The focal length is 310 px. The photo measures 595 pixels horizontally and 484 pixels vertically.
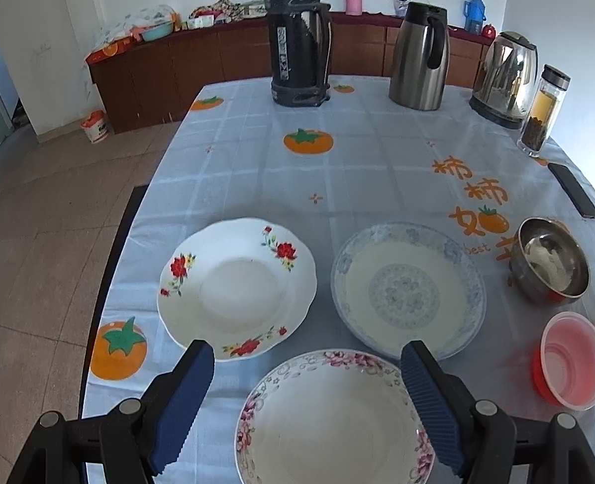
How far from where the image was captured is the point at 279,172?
488mm

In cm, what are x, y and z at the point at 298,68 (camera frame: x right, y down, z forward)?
(0.0, -36.8, 57.4)

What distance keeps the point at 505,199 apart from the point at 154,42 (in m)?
2.555

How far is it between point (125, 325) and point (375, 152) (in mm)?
478

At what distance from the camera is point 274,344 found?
0.901ft

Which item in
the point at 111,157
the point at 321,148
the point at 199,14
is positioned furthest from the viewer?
the point at 111,157

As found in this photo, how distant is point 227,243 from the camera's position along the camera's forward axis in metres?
0.375

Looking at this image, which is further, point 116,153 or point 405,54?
point 116,153

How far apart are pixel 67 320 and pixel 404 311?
5.512 ft

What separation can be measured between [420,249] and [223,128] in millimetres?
464

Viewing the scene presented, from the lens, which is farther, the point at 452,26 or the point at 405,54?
the point at 452,26

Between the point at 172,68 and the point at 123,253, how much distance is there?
2311 millimetres

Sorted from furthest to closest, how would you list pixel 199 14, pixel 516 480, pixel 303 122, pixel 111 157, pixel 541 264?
pixel 111 157, pixel 199 14, pixel 303 122, pixel 541 264, pixel 516 480

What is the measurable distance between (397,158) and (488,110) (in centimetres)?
38.1

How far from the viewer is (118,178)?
1.985m

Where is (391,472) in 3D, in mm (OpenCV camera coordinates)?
(84, 205, 207)

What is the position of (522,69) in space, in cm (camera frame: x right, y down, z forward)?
(54.2, -43.7, 50.8)

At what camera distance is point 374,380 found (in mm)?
262

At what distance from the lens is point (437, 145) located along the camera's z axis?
0.534m

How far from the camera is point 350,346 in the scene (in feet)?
0.981

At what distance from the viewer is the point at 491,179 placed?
1.527 feet

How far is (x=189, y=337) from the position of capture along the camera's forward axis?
11.43 inches

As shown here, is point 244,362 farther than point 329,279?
No
